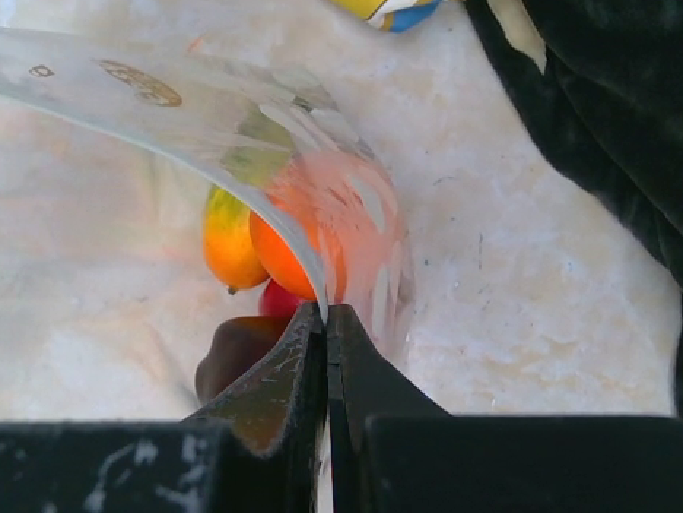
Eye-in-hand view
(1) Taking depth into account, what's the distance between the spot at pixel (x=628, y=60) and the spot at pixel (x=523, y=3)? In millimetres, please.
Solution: 107 mm.
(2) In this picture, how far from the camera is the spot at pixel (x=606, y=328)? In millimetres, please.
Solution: 405 mm.
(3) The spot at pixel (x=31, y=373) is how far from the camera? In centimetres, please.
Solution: 37.0 cm.
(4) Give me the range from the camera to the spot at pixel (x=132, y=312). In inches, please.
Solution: 14.8 in.
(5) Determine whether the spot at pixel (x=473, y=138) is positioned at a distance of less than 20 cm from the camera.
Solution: Nope.
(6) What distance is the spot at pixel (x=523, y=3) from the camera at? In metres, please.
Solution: 0.391 m.
